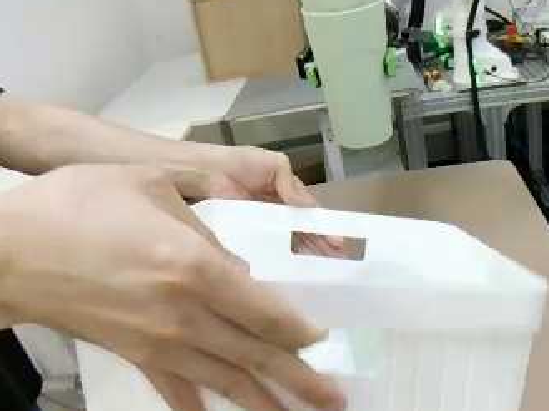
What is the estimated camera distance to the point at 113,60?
10.105 ft

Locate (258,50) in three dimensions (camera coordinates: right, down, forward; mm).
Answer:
(-72, -600, 2299)

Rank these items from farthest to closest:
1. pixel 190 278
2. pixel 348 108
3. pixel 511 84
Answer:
1. pixel 511 84
2. pixel 348 108
3. pixel 190 278

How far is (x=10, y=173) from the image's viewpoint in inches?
59.09

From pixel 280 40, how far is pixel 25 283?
214.8cm

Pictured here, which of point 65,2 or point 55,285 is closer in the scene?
point 55,285

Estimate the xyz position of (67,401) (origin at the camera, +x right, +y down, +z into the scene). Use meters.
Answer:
(-0.793, 0.699, 2.085)

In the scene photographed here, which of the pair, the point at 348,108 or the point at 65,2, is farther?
the point at 65,2

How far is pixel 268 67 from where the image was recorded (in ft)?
7.63

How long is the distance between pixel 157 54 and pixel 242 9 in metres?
1.48

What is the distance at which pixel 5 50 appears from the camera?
6.727ft

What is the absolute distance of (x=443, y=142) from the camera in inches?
109.84

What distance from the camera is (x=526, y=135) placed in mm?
2323

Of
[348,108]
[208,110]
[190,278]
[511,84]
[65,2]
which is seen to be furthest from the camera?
[65,2]

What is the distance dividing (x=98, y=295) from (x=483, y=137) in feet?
6.31

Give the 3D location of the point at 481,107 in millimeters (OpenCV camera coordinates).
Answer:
(674, -338, 1903)

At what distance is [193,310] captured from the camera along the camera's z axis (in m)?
0.23

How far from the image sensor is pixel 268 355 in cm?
24.4

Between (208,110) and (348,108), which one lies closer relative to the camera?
(348,108)

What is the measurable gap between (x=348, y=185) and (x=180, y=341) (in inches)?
32.79

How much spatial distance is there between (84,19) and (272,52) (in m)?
1.08

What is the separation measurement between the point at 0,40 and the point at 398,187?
168.9 cm

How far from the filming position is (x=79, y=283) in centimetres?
23.0
